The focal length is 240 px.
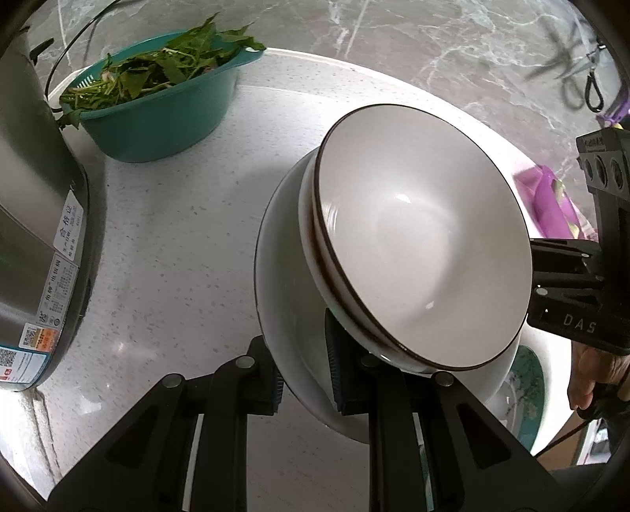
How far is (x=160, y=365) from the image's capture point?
12.5cm

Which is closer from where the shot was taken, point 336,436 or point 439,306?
point 439,306

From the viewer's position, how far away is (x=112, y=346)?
11.8 cm

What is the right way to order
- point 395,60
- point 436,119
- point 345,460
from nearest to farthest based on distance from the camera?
point 436,119 → point 345,460 → point 395,60

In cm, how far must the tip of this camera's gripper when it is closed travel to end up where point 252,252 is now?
6.8

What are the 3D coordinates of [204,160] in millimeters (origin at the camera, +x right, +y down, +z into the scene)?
(-92, -84, 186)

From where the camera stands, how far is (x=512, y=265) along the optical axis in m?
0.10

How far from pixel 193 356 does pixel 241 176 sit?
5.61 inches

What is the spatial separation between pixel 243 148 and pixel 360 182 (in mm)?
131

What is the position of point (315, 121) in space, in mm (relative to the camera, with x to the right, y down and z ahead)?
(5, -147, 237)

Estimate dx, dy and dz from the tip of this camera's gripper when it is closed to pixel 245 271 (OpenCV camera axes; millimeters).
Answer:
(-45, -25, 32)

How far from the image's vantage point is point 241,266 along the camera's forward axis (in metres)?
0.16

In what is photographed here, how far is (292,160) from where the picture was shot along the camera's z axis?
20.8 cm

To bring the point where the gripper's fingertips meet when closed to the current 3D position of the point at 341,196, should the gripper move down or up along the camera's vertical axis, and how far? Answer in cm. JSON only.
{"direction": "up", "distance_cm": 6.4}

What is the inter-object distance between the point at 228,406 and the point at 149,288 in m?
0.12

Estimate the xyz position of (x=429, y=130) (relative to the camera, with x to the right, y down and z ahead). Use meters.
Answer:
(0.066, -0.071, 0.111)

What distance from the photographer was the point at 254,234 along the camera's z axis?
0.572 ft

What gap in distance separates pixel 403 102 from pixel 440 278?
0.844 feet

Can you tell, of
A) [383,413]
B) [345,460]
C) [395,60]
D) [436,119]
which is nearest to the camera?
[383,413]

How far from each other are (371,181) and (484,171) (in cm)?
7.2

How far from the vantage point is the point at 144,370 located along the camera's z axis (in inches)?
4.74

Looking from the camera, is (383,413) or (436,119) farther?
(436,119)

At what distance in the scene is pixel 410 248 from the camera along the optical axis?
4.89 inches

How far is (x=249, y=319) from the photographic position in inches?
6.01

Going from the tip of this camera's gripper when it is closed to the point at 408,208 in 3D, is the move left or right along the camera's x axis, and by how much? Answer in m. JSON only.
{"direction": "right", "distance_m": 0.057}

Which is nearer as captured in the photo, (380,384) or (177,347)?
(380,384)

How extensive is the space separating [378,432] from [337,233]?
0.281ft
